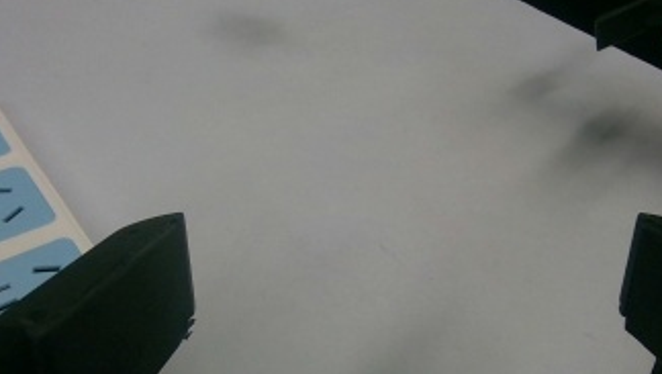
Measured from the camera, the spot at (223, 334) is 17.7 cm away.
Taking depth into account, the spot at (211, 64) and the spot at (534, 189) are 23.3 cm apart.
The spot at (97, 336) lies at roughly 6.3 cm from the camera.
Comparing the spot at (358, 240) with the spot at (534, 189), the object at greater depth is the spot at (534, 189).
